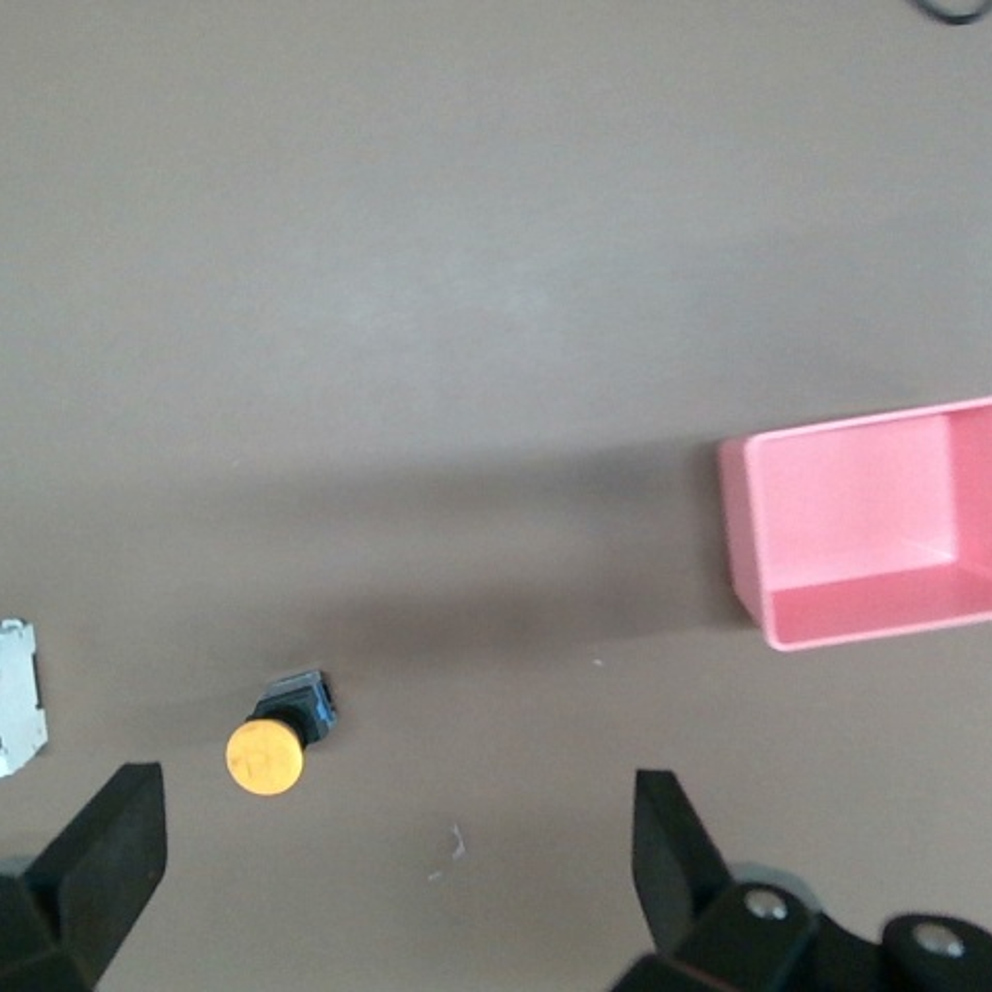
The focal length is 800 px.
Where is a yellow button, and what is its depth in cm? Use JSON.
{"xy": [263, 753], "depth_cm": 39.4}
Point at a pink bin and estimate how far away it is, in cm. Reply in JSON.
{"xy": [902, 521], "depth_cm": 45.5}
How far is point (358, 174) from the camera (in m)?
0.430
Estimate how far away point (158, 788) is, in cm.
14.7
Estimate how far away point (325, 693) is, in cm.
46.7
